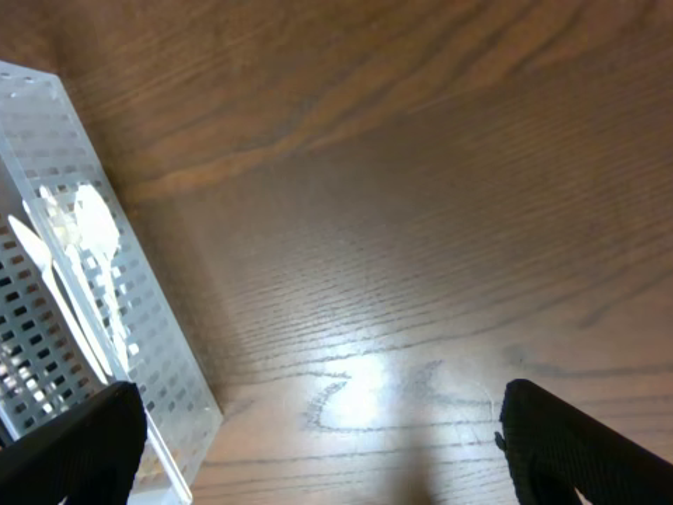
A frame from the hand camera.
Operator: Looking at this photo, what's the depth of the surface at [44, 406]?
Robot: Roughly 352 mm.
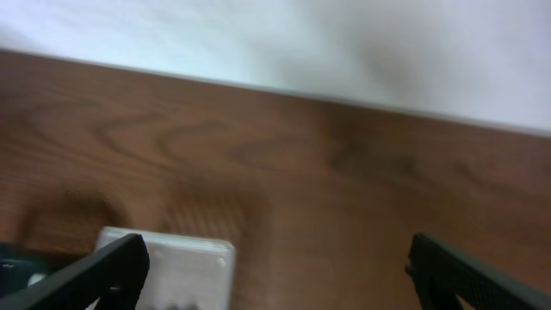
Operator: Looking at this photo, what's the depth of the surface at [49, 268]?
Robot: Roughly 314 mm.
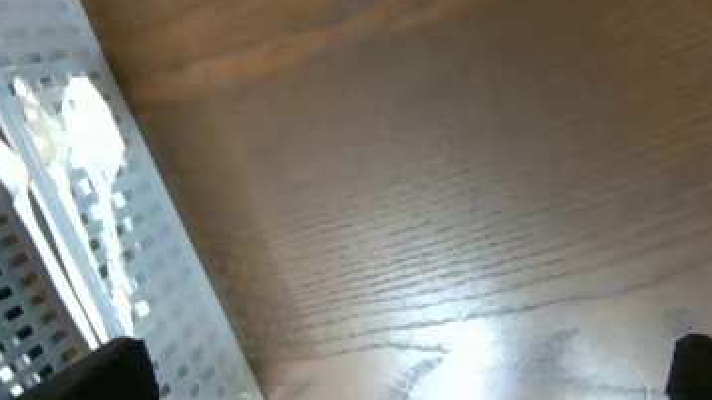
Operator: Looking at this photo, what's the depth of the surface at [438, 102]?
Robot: Roughly 327 mm.
